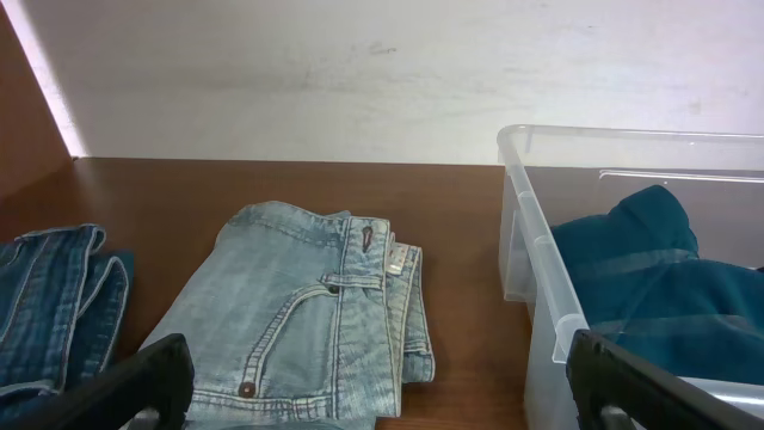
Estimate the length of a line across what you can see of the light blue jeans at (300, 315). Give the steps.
Real size ≈ 19.6 cm
Edge pixels: (166, 315), (424, 315)
Size in the image = 424 - 166 = 258 px
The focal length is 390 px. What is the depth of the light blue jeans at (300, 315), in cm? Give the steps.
Depth = focal length · real size / size in the image = 390 · 19.6 / 258 = 29.6 cm
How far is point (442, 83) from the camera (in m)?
0.567
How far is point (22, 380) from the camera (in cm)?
23.2
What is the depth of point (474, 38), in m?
0.535
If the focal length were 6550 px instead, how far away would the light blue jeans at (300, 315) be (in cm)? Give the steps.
Depth = focal length · real size / size in the image = 6550 · 19.6 / 258 = 497.6 cm
